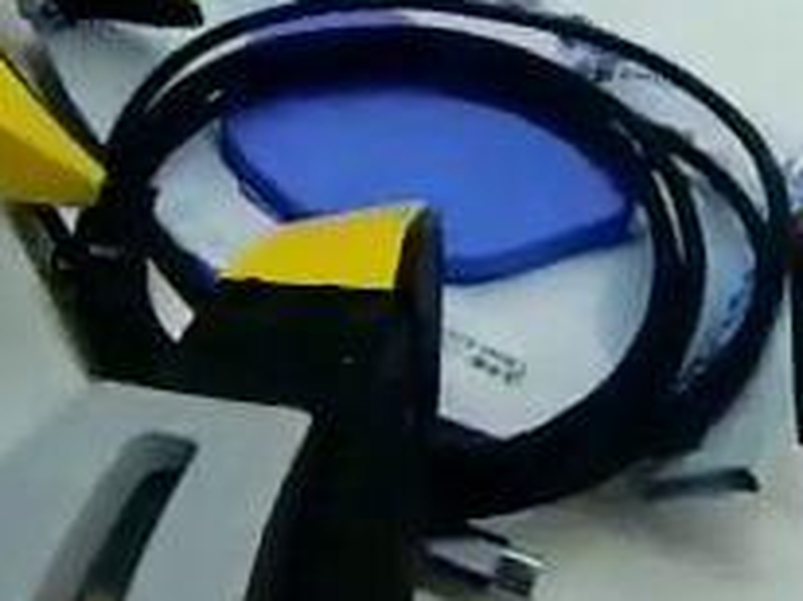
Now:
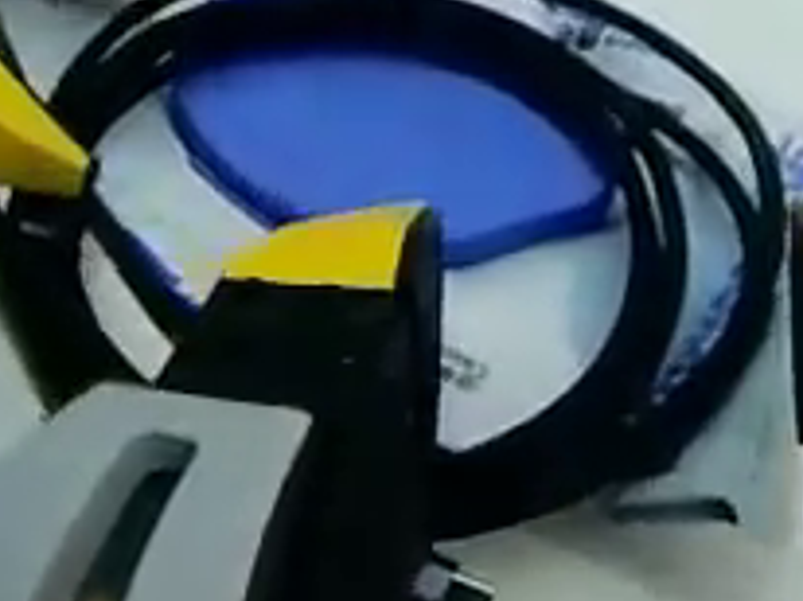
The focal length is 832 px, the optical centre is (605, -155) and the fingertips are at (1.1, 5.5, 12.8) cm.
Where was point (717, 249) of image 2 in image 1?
[731, 258]
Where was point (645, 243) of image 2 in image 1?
[666, 256]
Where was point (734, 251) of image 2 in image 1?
[747, 259]
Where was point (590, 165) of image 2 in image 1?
[611, 184]
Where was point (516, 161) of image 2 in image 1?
[543, 182]
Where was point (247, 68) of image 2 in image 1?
[286, 102]
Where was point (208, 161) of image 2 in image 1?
[258, 188]
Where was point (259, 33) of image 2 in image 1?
[295, 71]
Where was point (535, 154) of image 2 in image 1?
[561, 175]
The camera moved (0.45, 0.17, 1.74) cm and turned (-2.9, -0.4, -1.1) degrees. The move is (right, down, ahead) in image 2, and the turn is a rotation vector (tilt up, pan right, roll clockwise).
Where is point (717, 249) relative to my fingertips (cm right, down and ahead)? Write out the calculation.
Same point in image 1: (731, 258)
Lens distortion: too large to triangulate
Depth by eye: about 14.3 cm
Right of the camera: about 2.1 cm
Down from the camera: about 7.6 cm
From the fingertips = (right, down, depth) - fingertips = (2.1, 7.6, 14.3) - (1.1, 5.5, 12.8) = (1.0, 2.1, 1.5) cm
Is that point where the fingertips would close? no
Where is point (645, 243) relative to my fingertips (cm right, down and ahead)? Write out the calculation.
Same point in image 1: (666, 256)
Lens distortion: too large to triangulate
Depth by eye: about 13.9 cm
Right of the camera: about 0.7 cm
Down from the camera: about 7.3 cm
From the fingertips = (right, down, depth) - fingertips = (0.7, 7.3, 13.9) - (1.1, 5.5, 12.8) = (-0.4, 1.8, 1.1) cm
Is that point where the fingertips would close? maybe
